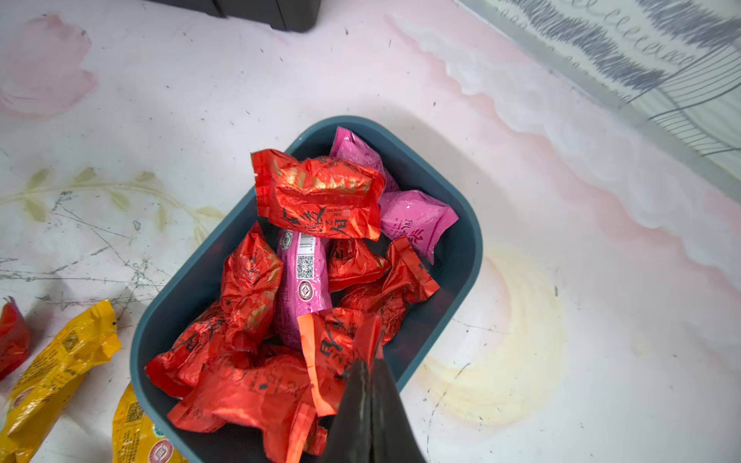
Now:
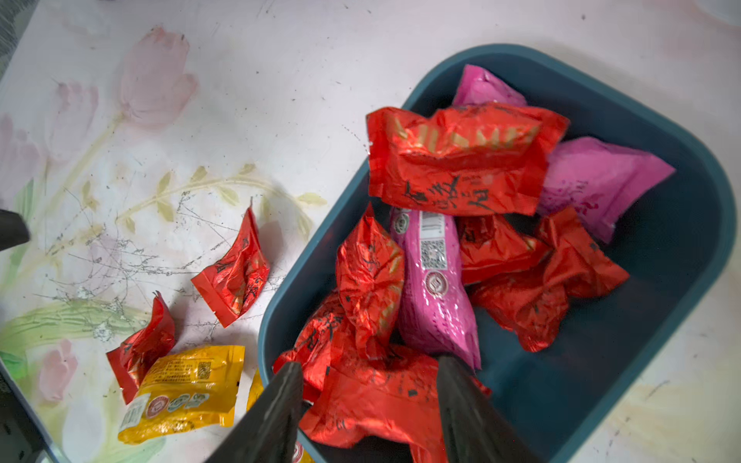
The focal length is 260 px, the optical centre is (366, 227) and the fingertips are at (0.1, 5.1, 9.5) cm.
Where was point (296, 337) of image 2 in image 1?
[175, 339]
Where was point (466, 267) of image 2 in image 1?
[333, 279]
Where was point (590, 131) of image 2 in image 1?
[420, 186]
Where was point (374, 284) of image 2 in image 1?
[252, 290]
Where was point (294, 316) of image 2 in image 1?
[176, 320]
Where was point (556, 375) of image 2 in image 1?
[390, 361]
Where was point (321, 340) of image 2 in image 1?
[201, 341]
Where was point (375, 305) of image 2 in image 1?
[247, 306]
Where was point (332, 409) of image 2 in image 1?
[196, 401]
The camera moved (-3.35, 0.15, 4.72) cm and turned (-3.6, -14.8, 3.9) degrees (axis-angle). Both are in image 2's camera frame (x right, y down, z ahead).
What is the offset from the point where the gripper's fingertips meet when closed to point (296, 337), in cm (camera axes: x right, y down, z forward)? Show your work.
In image 1: (175, 339)
Lens distortion: small
With the camera's turn undone = (175, 339) rotated by (3.6, 14.8, -3.9) degrees = (273, 316)
Parallax in x = 273 - 296 = -23 px
Pixels from centre = 273 - 366 = -93 px
Depth = (focal length × move right - pixels from centre × move ahead) / parallax = (260 × (-3.35) - (-93) × 4.72) / (-23) = (-871 - (-438.96)) / (-23) = -432.04 / (-23) = 18.8 cm
Right of the camera ≈ -5.1 cm
Down from the camera ≈ 7.4 cm
Offset = (right, down, depth) - fingertips = (-5.1, 7.4, 18.8) - (0.1, 5.1, 9.5) = (-5.2, 2.3, 9.3) cm
Between the fingers? no
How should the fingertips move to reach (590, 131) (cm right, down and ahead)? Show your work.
In image 1: (420, 186)
Lens distortion: small
With the camera's turn undone = (420, 186) rotated by (3.6, 14.8, -3.9) degrees = (493, 158)
Parallax in x = 493 - 590 = -97 px
Pixels from centre = 493 - 366 = 127 px
Depth = (focal length × move right - pixels from centre × move ahead) / parallax = (260 × (-3.35) - 127 × 4.72) / (-97) = (-871 - 599.44) / (-97) = -1470.44 / (-97) = 15.2 cm
Right of the camera ≈ 13.2 cm
Down from the camera ≈ -5.3 cm
Offset = (right, down, depth) - fingertips = (13.2, -5.3, 15.2) - (0.1, 5.1, 9.5) = (13.1, -10.4, 5.7) cm
Between the fingers? no
